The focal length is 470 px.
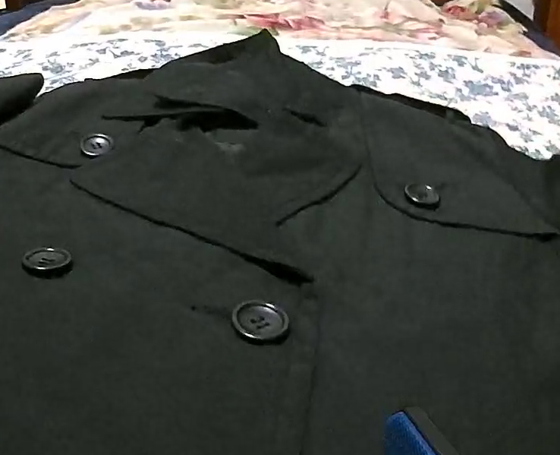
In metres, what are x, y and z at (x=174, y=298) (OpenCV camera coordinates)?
(-0.047, 0.032, 0.208)

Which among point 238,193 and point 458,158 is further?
point 458,158

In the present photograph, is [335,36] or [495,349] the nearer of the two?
[495,349]

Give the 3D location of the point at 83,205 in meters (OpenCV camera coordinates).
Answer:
(-0.115, -0.015, 0.262)

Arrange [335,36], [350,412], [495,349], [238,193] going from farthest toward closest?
[335,36]
[238,193]
[495,349]
[350,412]

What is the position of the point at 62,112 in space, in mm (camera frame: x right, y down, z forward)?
(-174, -99, 351)

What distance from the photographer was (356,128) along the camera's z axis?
36.7 centimetres

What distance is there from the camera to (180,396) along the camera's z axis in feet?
0.53

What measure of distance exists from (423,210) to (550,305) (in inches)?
3.99

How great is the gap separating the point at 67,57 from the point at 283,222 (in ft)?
1.59

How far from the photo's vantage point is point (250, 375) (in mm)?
176

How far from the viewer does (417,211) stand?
0.29m

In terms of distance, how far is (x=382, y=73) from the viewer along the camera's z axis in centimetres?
55.5

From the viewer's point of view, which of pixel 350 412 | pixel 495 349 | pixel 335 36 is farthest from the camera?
pixel 335 36

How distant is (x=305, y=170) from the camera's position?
0.32 m

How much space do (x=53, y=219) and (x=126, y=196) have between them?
0.151 ft

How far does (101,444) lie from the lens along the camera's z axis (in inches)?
5.44

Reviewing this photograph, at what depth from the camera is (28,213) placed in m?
0.24

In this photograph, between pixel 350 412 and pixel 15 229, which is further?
pixel 15 229

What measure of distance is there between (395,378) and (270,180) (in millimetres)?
160

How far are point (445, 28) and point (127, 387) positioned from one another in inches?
41.11

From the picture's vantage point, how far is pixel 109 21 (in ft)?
2.74

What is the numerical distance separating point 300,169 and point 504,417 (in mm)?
204
